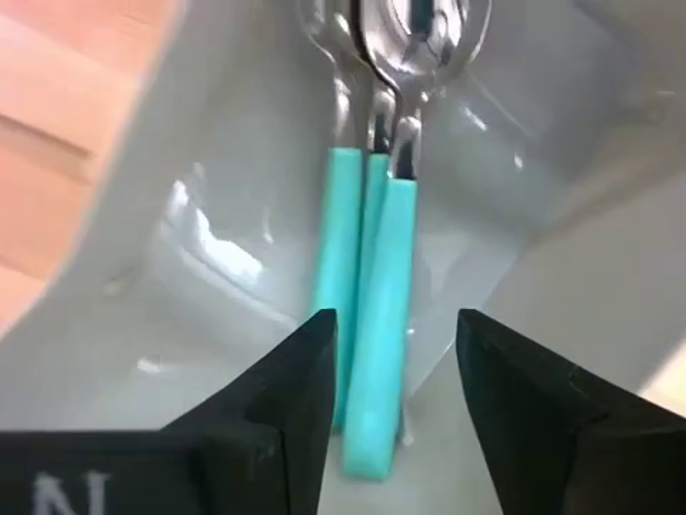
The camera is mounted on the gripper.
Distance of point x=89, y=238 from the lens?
18.3 centimetres
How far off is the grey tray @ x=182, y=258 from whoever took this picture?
18.5 centimetres
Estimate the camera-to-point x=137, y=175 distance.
17.6 centimetres
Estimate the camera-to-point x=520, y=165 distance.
16.8 centimetres
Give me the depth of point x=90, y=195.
17.8 centimetres
